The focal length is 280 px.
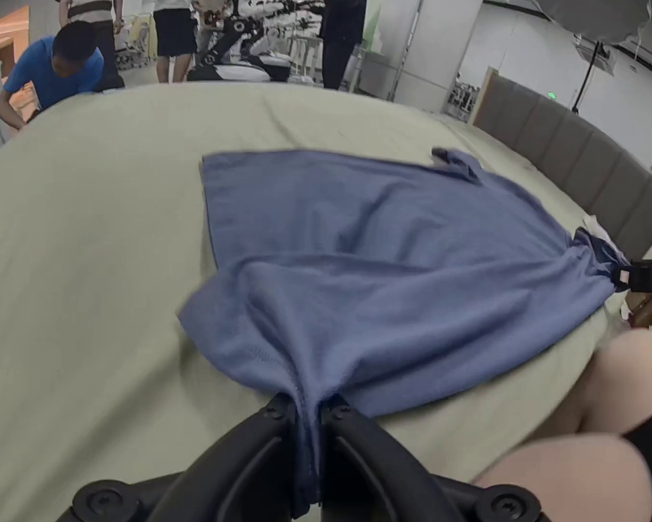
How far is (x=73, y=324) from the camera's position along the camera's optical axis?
130 millimetres

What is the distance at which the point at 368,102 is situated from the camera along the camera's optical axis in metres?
0.915

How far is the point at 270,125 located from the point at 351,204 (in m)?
0.292

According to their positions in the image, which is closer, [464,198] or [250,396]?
[250,396]

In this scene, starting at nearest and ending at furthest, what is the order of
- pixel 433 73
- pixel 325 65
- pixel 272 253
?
1. pixel 272 253
2. pixel 325 65
3. pixel 433 73

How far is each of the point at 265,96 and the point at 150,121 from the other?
0.360 meters

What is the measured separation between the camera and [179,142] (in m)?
0.357

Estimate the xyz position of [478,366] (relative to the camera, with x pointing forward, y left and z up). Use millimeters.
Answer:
(167, -109, -73)

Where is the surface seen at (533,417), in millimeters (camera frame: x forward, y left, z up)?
(158, -172, -123)

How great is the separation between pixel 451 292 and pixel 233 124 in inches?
17.88

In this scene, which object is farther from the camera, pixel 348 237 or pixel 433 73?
pixel 433 73

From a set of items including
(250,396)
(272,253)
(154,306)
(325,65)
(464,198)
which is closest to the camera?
(250,396)

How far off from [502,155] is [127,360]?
1.236m

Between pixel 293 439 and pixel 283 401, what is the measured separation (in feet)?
0.062

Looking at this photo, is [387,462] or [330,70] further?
[330,70]

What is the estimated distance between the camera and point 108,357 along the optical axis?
125 millimetres

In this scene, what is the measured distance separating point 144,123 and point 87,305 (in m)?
0.438

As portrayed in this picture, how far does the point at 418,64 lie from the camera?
2.735 m

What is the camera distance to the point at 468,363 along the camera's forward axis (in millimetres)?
166

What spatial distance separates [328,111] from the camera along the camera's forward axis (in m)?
0.645

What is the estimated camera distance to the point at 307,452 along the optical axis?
0.278ft

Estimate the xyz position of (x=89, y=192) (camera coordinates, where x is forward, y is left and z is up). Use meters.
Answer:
(0.234, 0.271, 0.085)

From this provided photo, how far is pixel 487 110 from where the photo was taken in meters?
1.202
